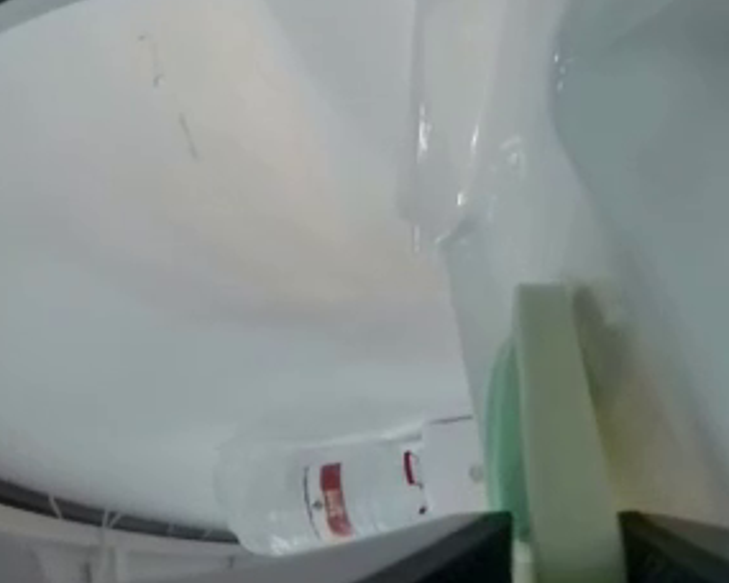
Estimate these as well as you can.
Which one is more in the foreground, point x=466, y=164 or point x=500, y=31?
Point x=500, y=31, I think.
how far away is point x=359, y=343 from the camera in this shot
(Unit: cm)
That's 63.9 centimetres.
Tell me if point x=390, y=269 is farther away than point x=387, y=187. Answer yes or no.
Yes.
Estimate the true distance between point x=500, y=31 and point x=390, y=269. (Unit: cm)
About 30.8 centimetres, straight-line.
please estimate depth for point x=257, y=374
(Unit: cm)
The depth is 71.7 centimetres.
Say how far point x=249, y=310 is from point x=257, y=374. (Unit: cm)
roughly 20.4 centimetres
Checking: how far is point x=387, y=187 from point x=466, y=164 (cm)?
I'd say 9.8 centimetres.
